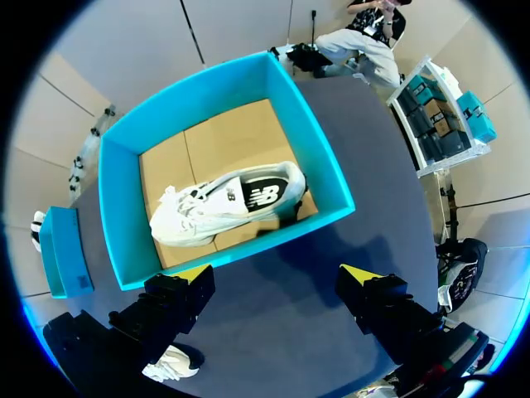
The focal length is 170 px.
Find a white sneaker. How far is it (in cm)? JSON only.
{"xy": [188, 217], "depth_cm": 23.8}
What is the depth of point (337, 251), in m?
0.33
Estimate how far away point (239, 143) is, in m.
0.34
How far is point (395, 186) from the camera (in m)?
0.35
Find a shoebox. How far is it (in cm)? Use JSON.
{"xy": [183, 137], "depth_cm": 33.7}
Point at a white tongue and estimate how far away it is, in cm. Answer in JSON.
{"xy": [227, 199], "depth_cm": 23.0}
